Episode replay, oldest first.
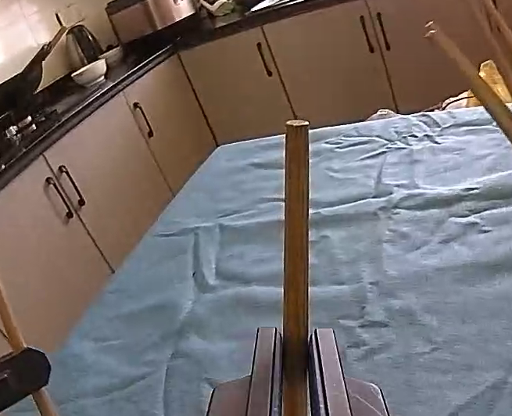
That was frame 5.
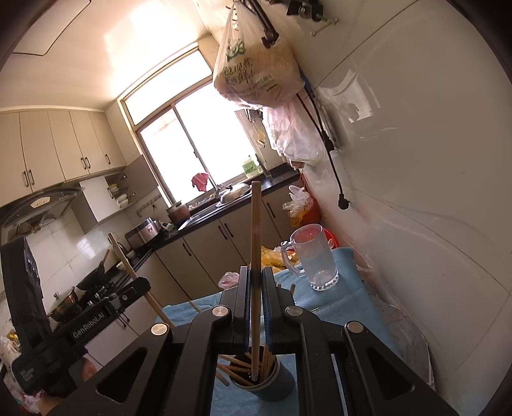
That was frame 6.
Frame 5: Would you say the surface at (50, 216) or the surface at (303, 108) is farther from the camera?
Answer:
The surface at (303, 108).
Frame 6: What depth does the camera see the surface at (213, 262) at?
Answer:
5.5 ft.
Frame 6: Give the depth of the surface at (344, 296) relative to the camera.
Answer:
1.3 ft.
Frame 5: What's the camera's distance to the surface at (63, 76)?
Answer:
6.0 ft.
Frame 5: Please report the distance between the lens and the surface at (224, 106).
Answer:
5.9 ft.
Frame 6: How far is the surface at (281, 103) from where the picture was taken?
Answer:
1.5 ft.
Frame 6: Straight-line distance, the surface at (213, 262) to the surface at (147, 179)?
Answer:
4.1 ft.
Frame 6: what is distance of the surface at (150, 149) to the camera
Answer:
6.5 ft.
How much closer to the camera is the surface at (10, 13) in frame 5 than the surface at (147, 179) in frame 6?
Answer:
1.1 ft.
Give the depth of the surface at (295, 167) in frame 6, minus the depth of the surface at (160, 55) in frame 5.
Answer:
-2.0 ft.
